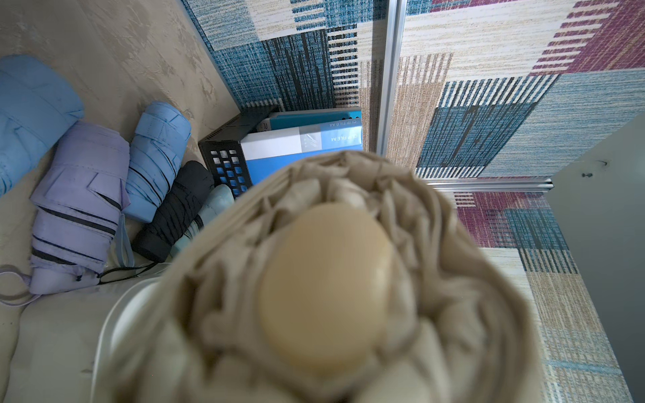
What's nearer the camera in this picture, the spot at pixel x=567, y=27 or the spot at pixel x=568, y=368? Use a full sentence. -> In this photo, of the spot at pixel x=567, y=27 and the spot at pixel x=568, y=368, the one closer to the camera is the spot at pixel x=567, y=27.
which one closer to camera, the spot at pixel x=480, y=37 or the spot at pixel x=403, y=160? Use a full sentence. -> Of the two, the spot at pixel x=480, y=37 and the spot at pixel x=403, y=160, the one nearest the camera is the spot at pixel x=480, y=37.
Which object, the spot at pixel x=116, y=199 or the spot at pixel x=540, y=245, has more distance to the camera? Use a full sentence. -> Between the spot at pixel x=116, y=199 and the spot at pixel x=540, y=245, the greater distance from the camera belongs to the spot at pixel x=540, y=245.
